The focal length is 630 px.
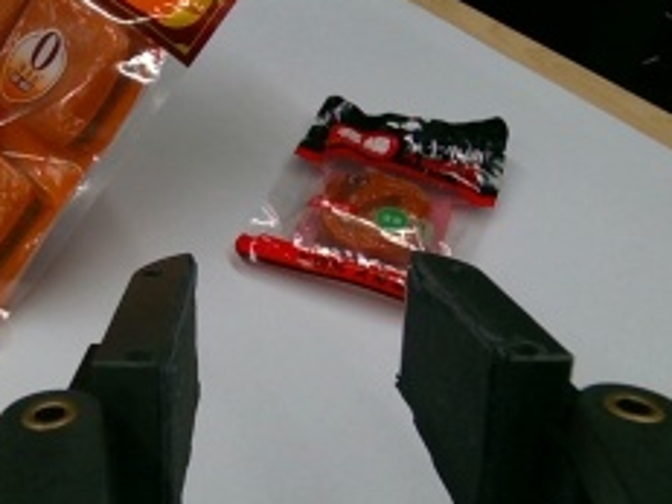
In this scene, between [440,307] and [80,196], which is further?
[80,196]

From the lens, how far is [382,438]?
0.843 ft

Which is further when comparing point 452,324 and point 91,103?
point 91,103

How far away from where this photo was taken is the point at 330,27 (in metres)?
0.527

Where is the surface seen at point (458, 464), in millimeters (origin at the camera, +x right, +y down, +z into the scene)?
(15, 27, 83)

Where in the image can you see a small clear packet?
(379,208)

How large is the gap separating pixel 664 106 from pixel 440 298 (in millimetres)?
1938

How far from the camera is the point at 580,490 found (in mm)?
70

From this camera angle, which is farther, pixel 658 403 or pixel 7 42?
pixel 7 42

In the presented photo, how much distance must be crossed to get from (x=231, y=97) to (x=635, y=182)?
0.850ft

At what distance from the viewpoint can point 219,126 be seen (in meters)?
0.405

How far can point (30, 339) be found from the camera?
0.883ft

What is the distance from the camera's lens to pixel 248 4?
54.8 cm

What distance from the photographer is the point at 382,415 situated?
10.41 inches

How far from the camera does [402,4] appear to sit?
1.882 ft

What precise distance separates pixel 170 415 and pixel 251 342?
213 millimetres

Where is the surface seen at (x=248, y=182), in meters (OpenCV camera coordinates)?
(-0.052, -0.041, 0.367)

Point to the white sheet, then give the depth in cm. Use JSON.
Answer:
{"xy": [562, 202], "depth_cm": 38.2}

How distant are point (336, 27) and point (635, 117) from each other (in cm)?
23.4
